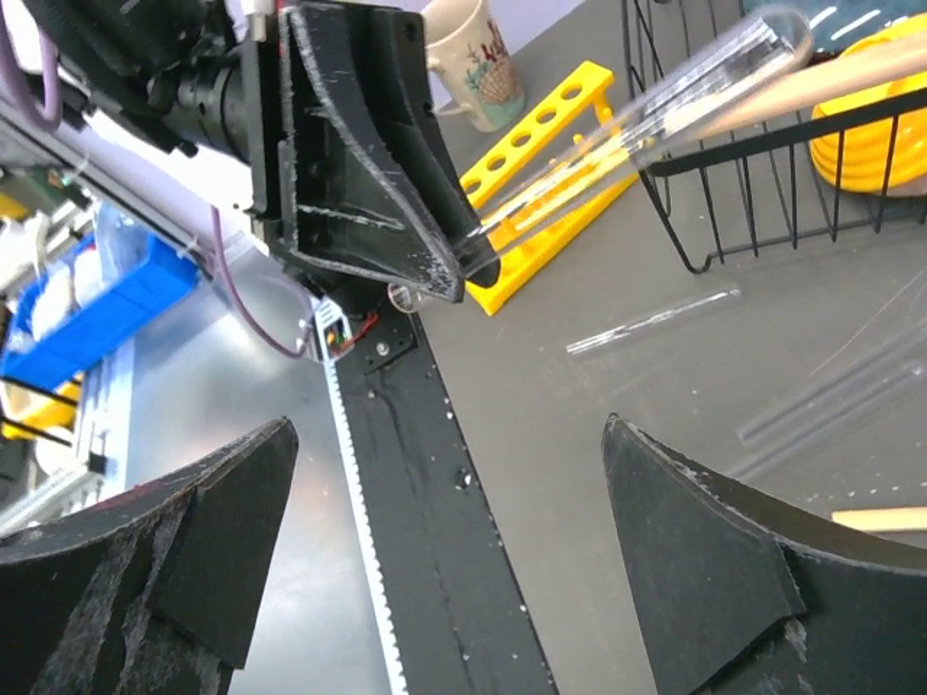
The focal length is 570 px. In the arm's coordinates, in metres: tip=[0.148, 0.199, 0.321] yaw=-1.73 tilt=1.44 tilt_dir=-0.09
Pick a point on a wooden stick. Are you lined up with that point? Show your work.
Wooden stick: pixel (903, 517)
Going straight down, the gripper lands at: (673, 593)
Error right in the image ≈ 0.141 m
Error up in the image ≈ 0.030 m
Image right, in the arm's axes = (cos(yaw), sin(yaw)) = (cos(-1.73), sin(-1.73)) = (-0.159, -0.987)
Image up, in the arm's axes = (-sin(yaw), cos(yaw)) = (0.987, -0.159)
Move = error right × image right + error up × image up = 0.141 × (-0.159, -0.987) + 0.030 × (0.987, -0.159) = (0.007, -0.144) m
Target = tip + move = (0.148, 0.199) + (0.007, -0.144) = (0.155, 0.055) m
Distance to move = √(0.007² + (-0.144)²) = 0.144 m
Lined up (within 0.02 m)? 0.144 ≥ 0.02, so no
